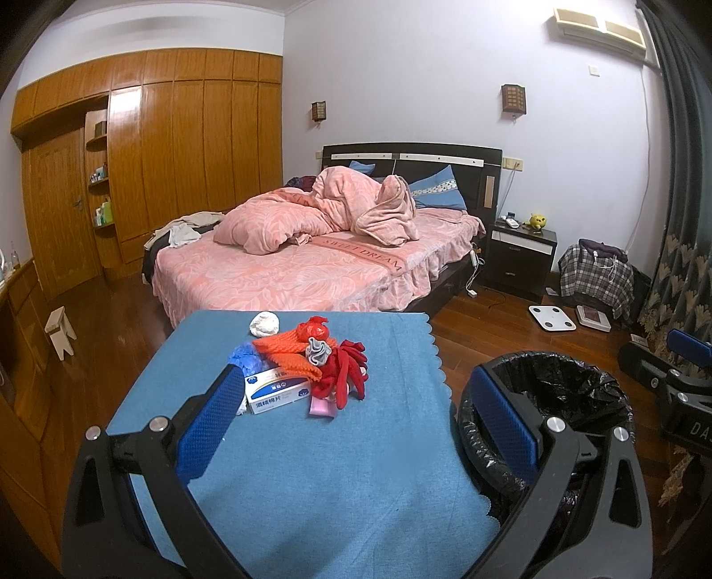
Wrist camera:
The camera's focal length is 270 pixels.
whats closer to the camera point <366, 252> or point <334, 117>
[A] point <366, 252>
[B] point <334, 117>
A

Tell me the distance from the camera to point <538, 218>.
[A] 1.7 m
[B] 1.0 m
[C] 2.8 m
[D] 4.9 m
A

Quick check: how far is point <509, 139> from point <186, 165>?
[A] 3.2 m
[B] 6.2 m
[C] 1.7 m
[D] 12.1 m
A

For this image, determine the depth of point <509, 139>.
[A] 0.4 m
[B] 1.7 m
[C] 0.8 m
B

Camera distance of point <186, 165>?
[A] 2.4 m
[B] 3.8 m
A

